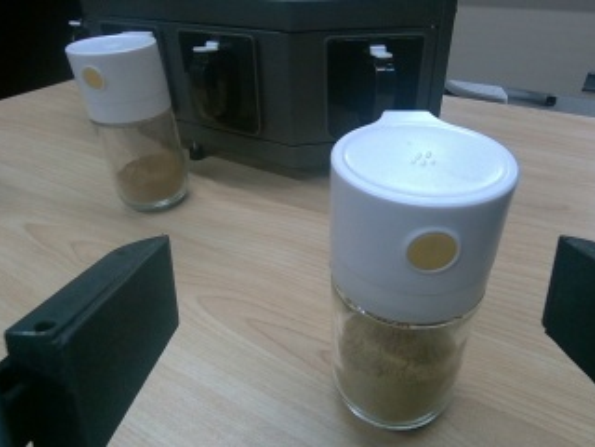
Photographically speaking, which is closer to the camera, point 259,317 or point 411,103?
point 259,317

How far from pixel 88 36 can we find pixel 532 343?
51.8 centimetres

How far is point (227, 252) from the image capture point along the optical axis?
0.32m

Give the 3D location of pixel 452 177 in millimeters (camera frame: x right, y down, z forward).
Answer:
(49, -14, 124)

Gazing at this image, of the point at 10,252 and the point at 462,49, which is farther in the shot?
the point at 462,49

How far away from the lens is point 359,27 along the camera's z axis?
320mm

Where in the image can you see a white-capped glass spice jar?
(415, 270)

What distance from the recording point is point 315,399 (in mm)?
211

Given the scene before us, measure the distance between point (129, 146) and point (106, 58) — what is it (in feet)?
0.22

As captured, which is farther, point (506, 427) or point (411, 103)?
point (411, 103)

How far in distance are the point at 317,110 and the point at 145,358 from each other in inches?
11.76

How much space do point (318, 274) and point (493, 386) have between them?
13.0 centimetres

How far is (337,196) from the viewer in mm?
135

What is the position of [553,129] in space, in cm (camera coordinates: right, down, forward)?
(32.0, -11.8, 48.3)

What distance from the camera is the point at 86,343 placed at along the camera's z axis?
6.6cm

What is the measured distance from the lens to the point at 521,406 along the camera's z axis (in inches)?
7.82

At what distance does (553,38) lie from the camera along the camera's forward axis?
4.496 ft

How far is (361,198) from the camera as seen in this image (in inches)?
4.85
